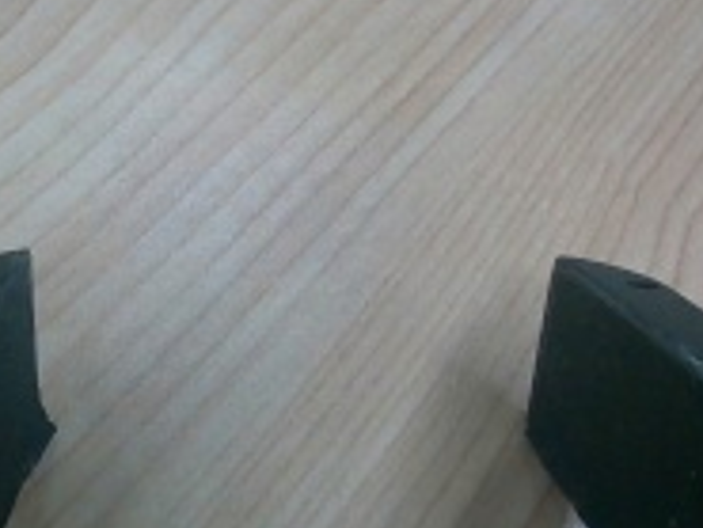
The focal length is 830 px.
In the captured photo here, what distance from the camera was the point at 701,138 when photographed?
0.471 feet

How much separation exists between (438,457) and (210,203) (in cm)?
5.0

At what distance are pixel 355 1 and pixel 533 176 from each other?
0.145 ft

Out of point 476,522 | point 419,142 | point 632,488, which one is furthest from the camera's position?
point 419,142

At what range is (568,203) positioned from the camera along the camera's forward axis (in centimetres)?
13.4

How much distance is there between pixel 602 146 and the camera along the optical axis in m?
0.140

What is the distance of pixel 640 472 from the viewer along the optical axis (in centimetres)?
8.1

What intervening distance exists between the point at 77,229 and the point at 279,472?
4.7 cm

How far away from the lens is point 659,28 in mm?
154

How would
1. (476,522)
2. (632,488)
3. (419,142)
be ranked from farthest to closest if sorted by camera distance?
(419,142)
(476,522)
(632,488)

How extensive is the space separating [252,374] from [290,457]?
1.3 cm

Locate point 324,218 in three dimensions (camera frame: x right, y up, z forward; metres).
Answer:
(-0.004, 0.007, 0.126)

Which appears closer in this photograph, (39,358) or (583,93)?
(39,358)

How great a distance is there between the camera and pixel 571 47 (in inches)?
5.89

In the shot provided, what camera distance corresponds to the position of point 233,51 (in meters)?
0.139

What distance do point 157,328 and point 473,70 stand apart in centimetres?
7.0

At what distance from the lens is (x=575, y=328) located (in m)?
0.090

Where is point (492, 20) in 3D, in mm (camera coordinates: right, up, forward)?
(23, 42, 150)

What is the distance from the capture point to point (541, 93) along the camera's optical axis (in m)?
0.144

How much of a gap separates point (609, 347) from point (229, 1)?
0.093 m

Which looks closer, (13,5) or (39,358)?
(39,358)

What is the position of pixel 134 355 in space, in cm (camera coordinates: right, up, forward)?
(-3.0, -1.3, 11.1)

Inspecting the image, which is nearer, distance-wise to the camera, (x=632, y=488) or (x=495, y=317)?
(x=632, y=488)
